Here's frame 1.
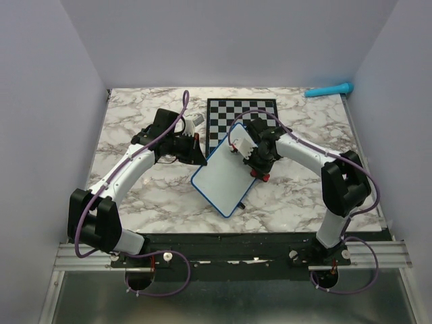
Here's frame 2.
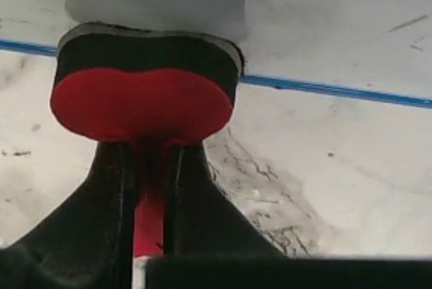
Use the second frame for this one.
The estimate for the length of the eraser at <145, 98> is 35 millimetres.
